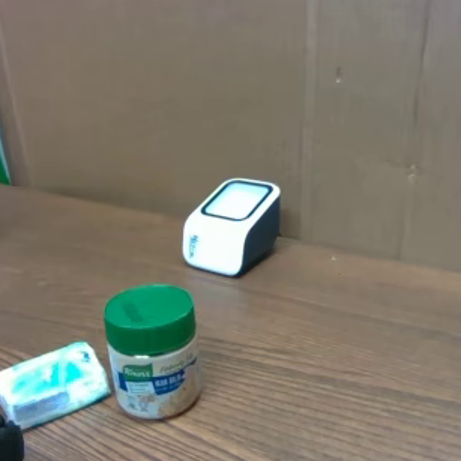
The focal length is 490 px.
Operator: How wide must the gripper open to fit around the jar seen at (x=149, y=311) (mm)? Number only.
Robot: 63
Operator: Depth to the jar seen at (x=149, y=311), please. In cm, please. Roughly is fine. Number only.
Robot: 35
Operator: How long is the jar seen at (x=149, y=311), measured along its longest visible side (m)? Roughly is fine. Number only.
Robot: 0.10
